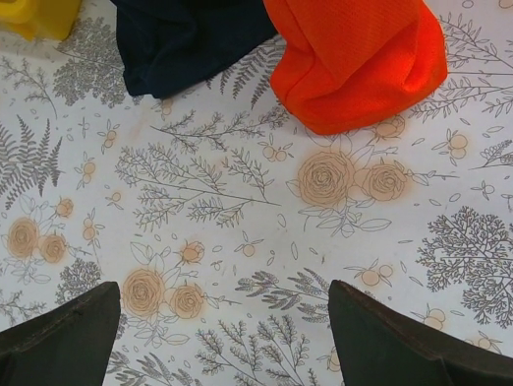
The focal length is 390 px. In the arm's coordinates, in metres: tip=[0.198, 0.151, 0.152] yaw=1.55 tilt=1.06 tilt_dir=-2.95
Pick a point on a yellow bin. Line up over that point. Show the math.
Yellow bin: at (33, 19)
Going straight down, the gripper lands at: (294, 294)
Offset right in the picture ~ -0.214 m
Offset up in the picture ~ 0.239 m
Picture right, in the arm's axes = (cos(yaw), sin(yaw)) = (cos(1.55), sin(1.55)) = (0.021, 1.000)
Picture up, in the arm's axes = (-sin(yaw), cos(yaw)) = (-1.000, 0.021)
Move = offset right * picture right + offset up * picture up = -0.214 * (0.021, 1.000) + 0.239 * (-1.000, 0.021) = (-0.243, -0.209) m
Goal = tip + move = (0.198, 0.151) + (-0.243, -0.209) = (-0.045, -0.058) m
Distance to move = sqrt((-0.243)**2 + (-0.209)**2) = 0.321 m
Lined up to begin with (within 0.02 m)? 0.321 >= 0.02, so no
